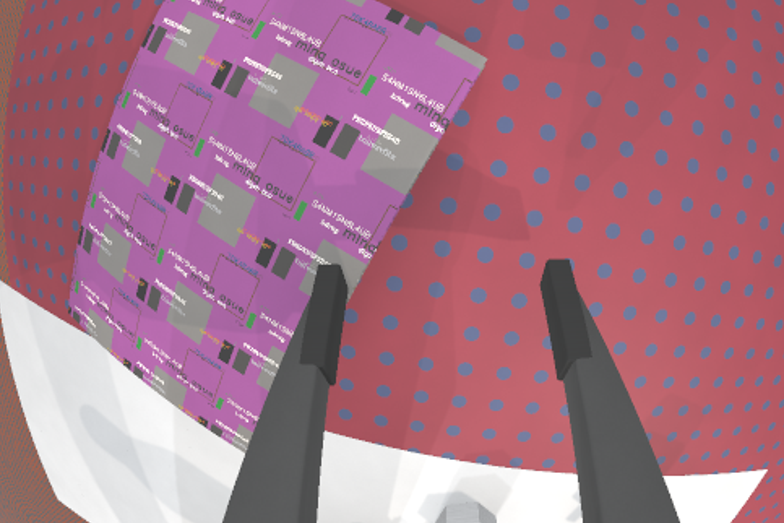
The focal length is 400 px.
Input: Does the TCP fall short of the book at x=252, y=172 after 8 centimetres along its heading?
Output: Nope
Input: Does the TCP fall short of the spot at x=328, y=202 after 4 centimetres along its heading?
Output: Nope
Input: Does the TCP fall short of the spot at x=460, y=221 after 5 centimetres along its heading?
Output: Nope
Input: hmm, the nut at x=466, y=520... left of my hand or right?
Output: It's right for the nut at x=466, y=520.
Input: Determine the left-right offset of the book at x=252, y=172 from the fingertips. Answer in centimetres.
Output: 8.0 centimetres left, approximately.
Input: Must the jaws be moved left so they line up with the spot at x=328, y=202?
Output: Yep
